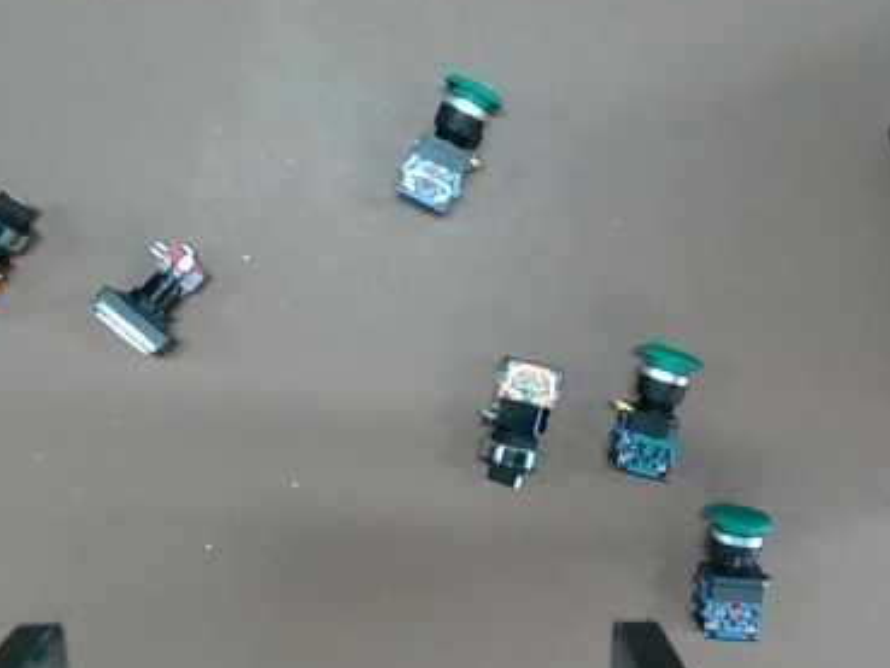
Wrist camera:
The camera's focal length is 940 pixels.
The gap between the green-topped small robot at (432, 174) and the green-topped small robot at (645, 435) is 5.6 in.
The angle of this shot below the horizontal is 85°.
